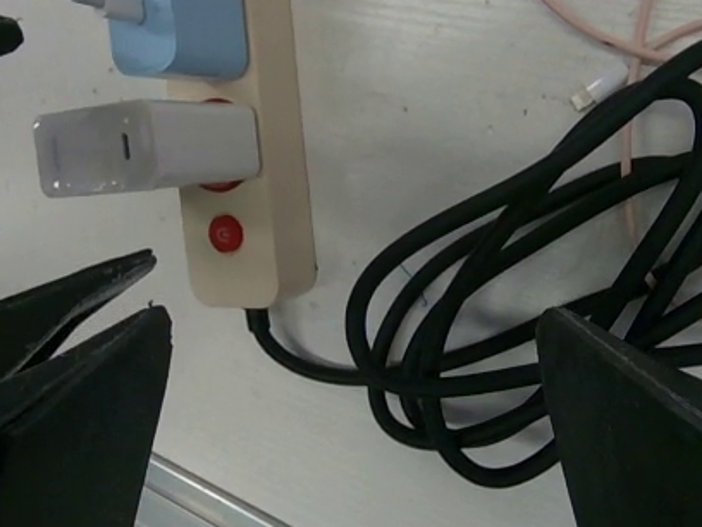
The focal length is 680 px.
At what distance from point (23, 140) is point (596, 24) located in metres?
0.295

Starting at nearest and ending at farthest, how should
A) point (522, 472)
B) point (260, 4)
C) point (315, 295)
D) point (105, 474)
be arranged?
point (105, 474), point (522, 472), point (260, 4), point (315, 295)

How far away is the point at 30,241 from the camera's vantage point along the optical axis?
1.230ft

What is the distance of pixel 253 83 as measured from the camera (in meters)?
0.256

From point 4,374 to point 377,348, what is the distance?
0.502 ft

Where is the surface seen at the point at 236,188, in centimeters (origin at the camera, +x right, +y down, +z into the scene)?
(-4.5, -3.0, 26.8)

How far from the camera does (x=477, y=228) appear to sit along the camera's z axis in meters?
0.251

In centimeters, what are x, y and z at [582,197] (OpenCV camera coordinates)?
(7.8, -2.2, 22.6)

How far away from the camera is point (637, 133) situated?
0.730 ft

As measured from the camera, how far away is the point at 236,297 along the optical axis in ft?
0.908

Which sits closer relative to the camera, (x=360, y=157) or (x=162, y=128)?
(x=162, y=128)

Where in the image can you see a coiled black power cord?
(608, 302)

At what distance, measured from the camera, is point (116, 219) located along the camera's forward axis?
0.341 m

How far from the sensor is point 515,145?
0.794 ft

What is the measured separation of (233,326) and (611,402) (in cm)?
23.1

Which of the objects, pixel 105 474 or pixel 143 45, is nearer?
pixel 105 474

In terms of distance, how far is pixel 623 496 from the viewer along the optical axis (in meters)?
0.104

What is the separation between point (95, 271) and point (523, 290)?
14.9 centimetres
